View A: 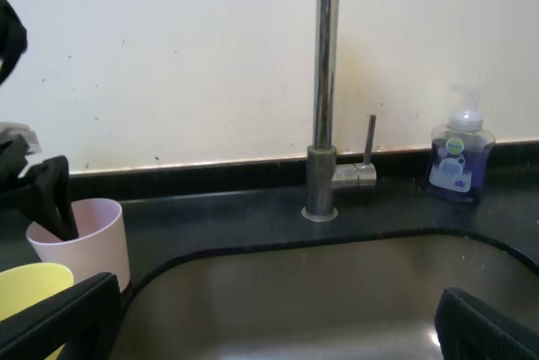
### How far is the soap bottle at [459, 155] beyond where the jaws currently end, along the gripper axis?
Approximately 11in

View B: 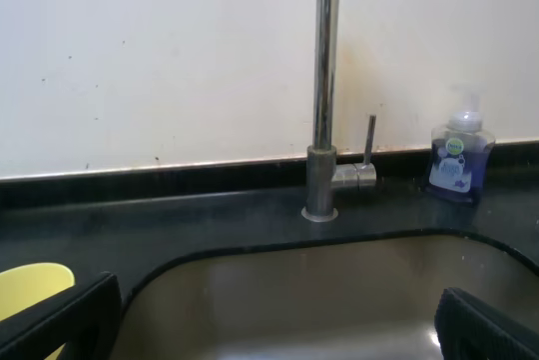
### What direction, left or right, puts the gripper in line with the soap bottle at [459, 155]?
Right

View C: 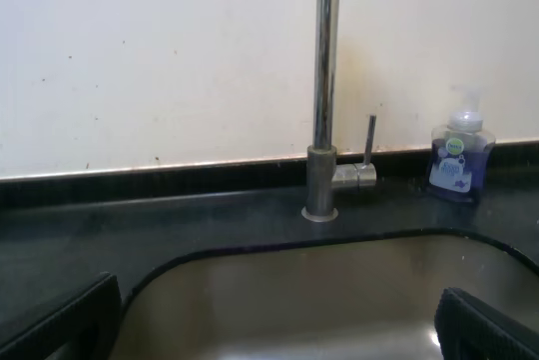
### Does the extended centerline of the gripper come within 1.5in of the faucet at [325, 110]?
No

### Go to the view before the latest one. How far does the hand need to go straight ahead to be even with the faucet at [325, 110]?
Approximately 10in

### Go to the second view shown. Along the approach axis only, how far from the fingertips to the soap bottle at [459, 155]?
Approximately 11in

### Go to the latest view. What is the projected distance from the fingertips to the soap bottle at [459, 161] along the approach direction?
Approximately 11in

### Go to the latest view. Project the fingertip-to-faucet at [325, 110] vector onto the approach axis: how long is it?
Approximately 10in

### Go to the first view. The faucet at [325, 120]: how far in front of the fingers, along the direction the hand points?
Approximately 10in

